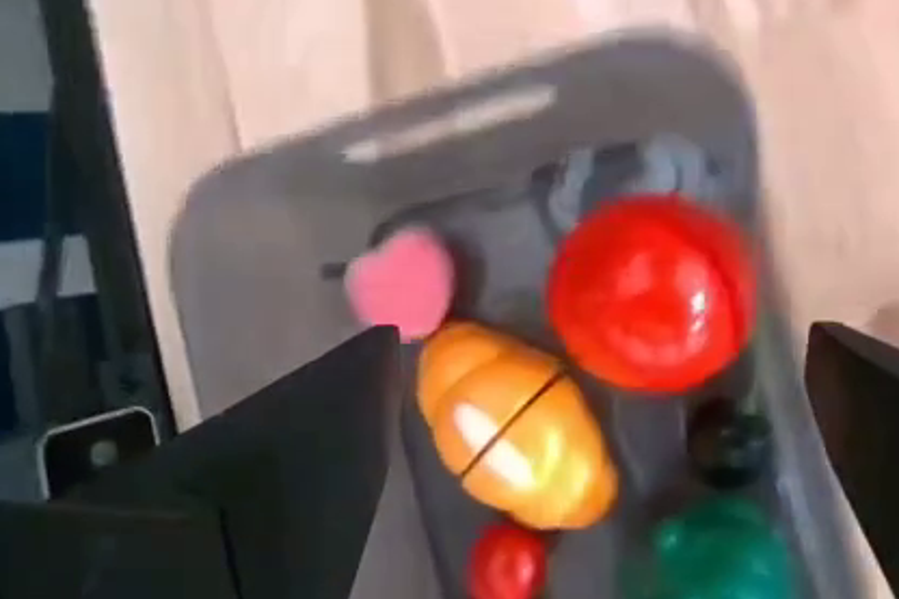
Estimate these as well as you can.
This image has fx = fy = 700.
- Along the line the hand is pointing, how far ahead of the fingertips does the red berry near [511, 548] lie? Give it in inches. Format: JSON
- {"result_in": 2.7}
- Work out how far left or right the red berry near [511, 548] is from the claw. Give it in inches. Format: JSON Count right as positive.
- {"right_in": -0.8}
- Up or down, going by the wrist camera, to point the end effector at the red berry near [511, 548]? Format: JSON
- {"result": "down"}
